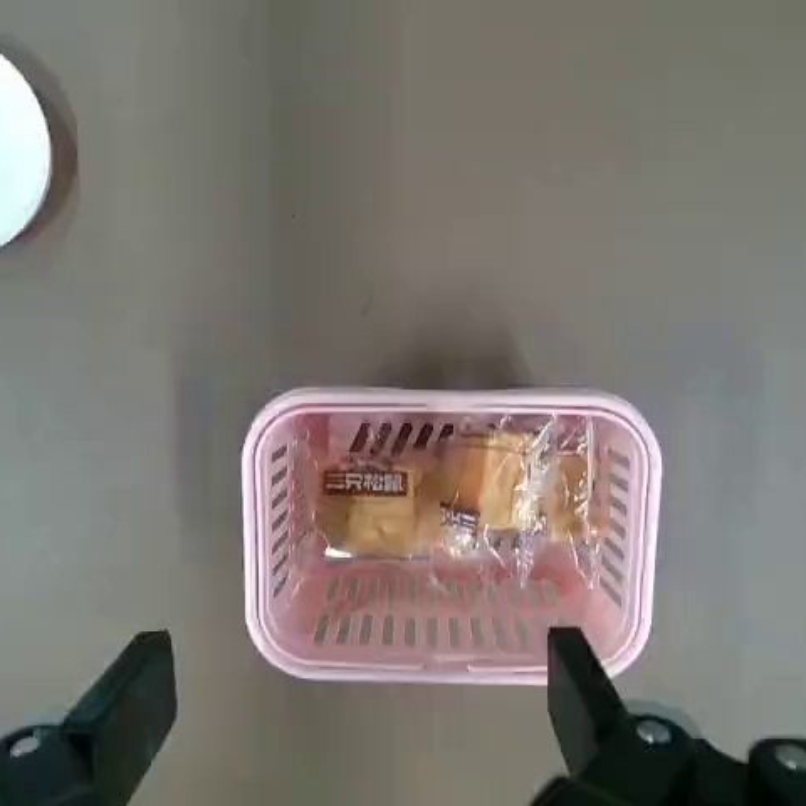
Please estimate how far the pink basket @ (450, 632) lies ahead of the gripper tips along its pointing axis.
Around 12.8 inches

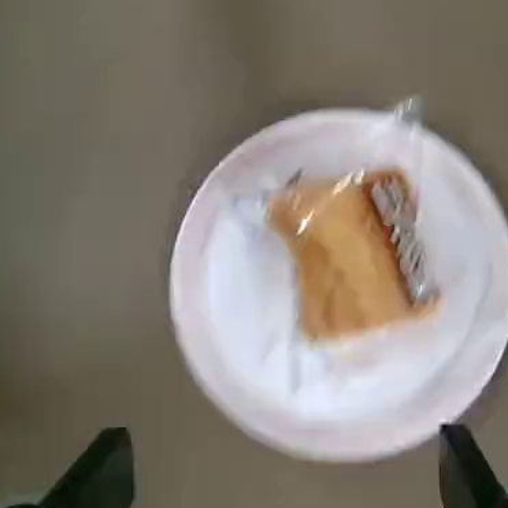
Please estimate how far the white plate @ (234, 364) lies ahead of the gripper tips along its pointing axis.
Around 5.5 inches

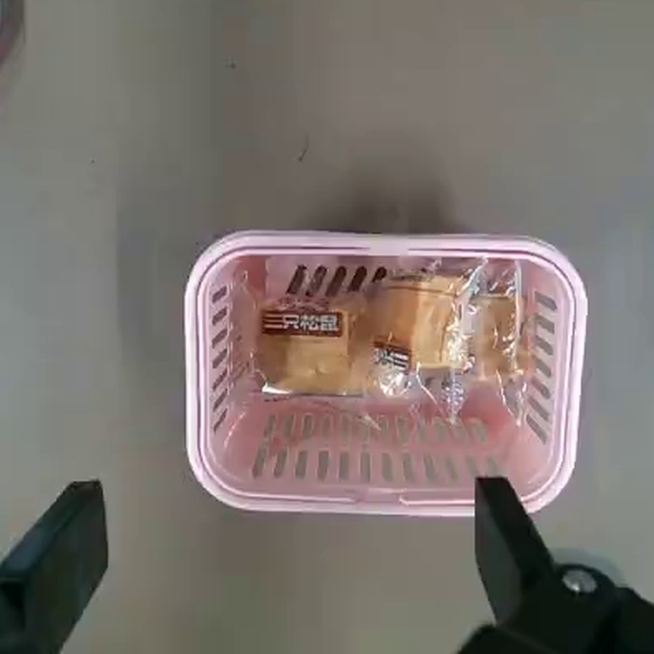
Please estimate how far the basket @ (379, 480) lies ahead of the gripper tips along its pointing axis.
Around 12.6 inches

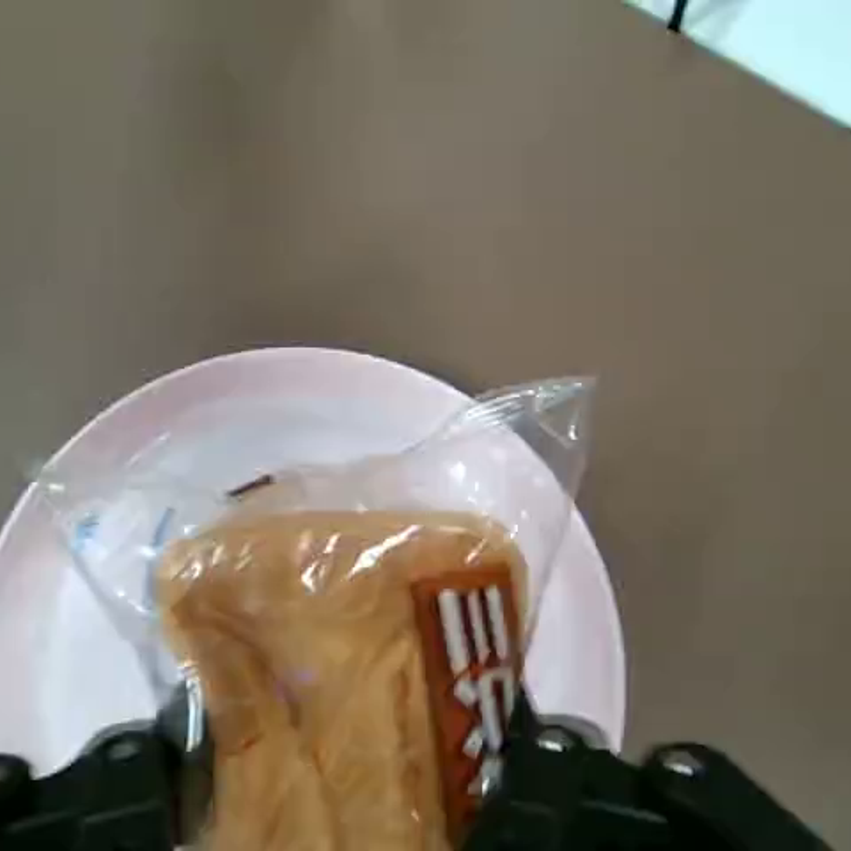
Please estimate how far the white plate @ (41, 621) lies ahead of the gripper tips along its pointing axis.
Around 1.9 inches

